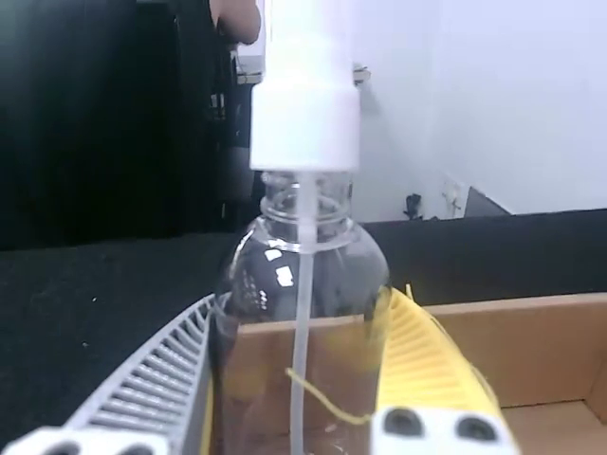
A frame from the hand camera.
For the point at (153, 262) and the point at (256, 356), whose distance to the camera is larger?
the point at (153, 262)
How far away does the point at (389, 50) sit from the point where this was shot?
approximately 1514 mm
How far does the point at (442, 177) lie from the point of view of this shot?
approximately 1491 mm
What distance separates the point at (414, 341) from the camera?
approximately 100 mm
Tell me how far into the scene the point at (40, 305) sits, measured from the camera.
approximately 256 mm
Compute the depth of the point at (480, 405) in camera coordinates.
approximately 81 mm
